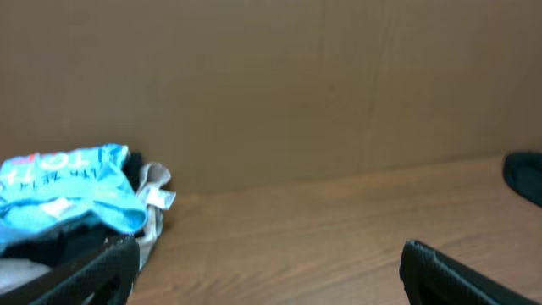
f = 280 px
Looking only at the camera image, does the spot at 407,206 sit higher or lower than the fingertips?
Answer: higher
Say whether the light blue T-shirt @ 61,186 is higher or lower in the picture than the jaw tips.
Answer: higher
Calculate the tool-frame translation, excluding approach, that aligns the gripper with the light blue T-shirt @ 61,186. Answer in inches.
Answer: left: 12.6 inches, down: 6.1 inches
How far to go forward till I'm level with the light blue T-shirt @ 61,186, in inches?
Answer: 10.9 inches
